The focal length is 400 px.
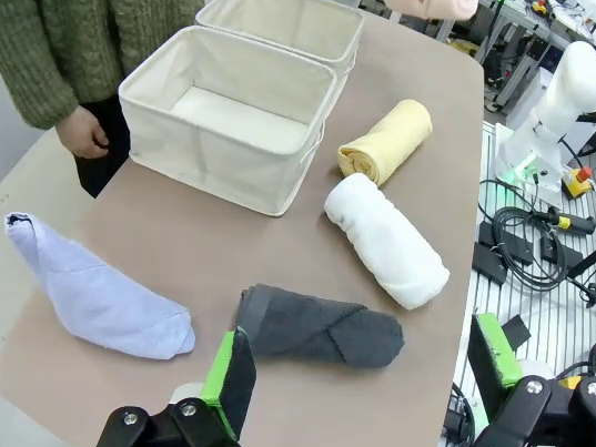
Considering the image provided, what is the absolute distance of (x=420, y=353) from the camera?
0.54m

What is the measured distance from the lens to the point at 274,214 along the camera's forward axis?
60.6cm

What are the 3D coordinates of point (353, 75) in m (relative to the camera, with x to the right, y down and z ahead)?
(0.120, -0.325, 0.841)

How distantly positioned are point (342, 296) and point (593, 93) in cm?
71.6

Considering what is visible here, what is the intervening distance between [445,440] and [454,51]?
3.223 feet

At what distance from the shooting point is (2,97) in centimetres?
179.6

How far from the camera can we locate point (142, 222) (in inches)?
22.36

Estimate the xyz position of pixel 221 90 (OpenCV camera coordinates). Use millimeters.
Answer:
(-145, -249, 718)

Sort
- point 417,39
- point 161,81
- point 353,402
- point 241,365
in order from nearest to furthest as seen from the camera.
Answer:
point 241,365
point 353,402
point 161,81
point 417,39

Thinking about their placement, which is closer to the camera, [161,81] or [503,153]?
[161,81]

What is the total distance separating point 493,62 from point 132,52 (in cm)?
266.5

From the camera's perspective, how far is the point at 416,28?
2.52 m

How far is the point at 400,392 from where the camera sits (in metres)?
0.50

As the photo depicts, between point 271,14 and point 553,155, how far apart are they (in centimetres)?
79.5

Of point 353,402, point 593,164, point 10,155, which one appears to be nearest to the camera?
point 353,402

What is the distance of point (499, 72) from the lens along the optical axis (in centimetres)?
241.1

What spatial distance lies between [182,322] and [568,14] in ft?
9.11

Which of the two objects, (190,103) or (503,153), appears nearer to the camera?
(190,103)

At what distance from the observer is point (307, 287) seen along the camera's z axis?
1.843 ft

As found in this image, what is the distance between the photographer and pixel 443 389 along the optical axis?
51.0 cm

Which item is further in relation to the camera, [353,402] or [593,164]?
[593,164]

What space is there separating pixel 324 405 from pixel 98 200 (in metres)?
0.44

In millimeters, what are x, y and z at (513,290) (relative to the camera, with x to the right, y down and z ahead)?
(474, 150, 794)
